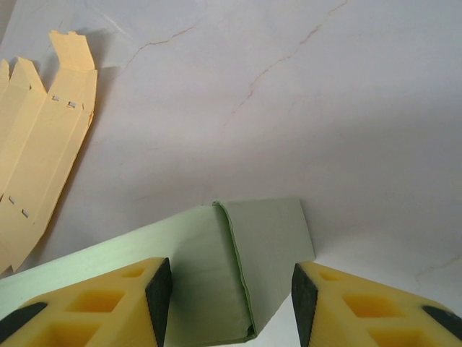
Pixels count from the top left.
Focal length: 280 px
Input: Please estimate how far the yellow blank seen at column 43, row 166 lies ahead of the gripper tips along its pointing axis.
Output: 9.5 inches
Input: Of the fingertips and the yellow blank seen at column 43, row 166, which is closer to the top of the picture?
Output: the yellow blank seen at column 43, row 166
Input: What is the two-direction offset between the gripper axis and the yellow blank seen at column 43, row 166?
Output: left by 9.1 inches / down by 3.0 inches
